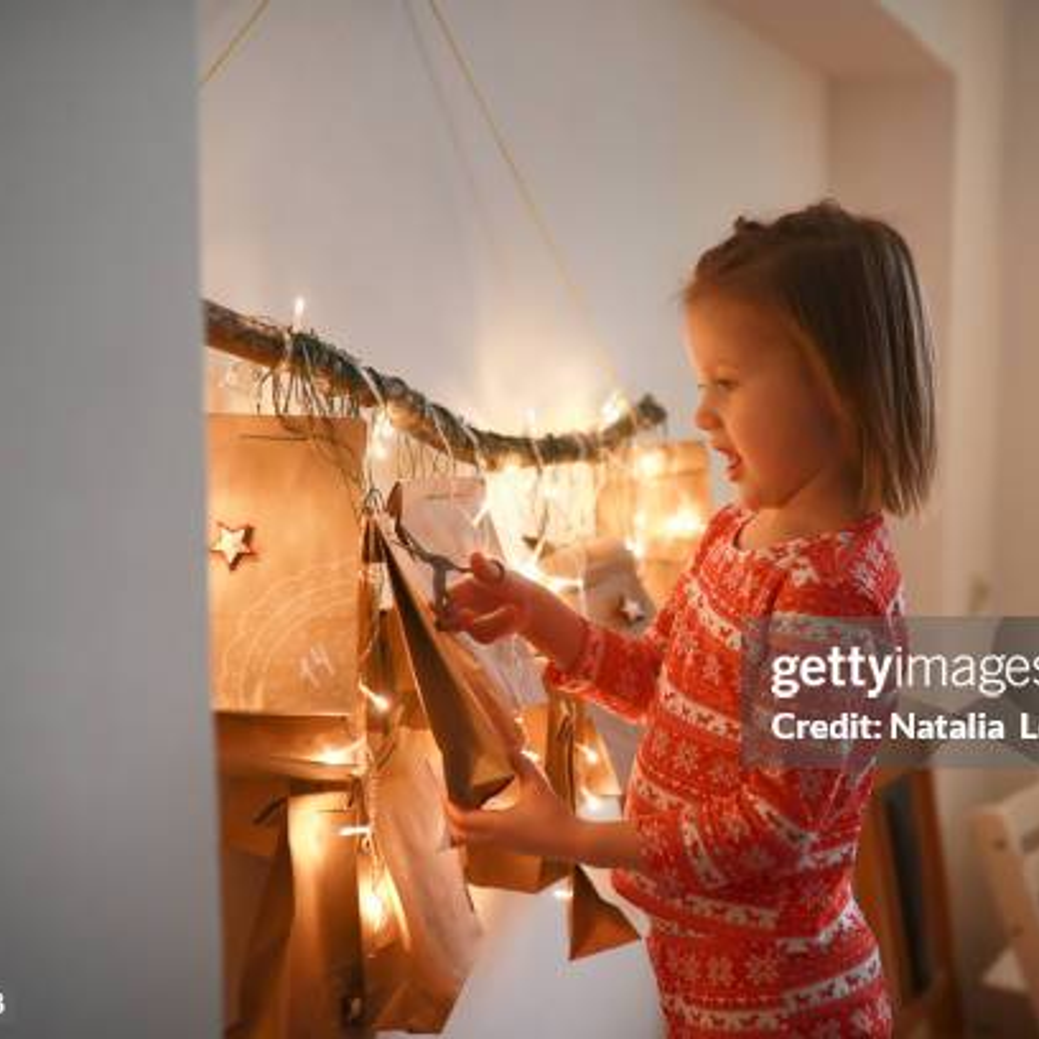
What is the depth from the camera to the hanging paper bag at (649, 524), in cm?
152.1
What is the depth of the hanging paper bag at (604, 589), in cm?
128.8
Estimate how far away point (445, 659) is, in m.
0.905
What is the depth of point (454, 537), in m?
0.985
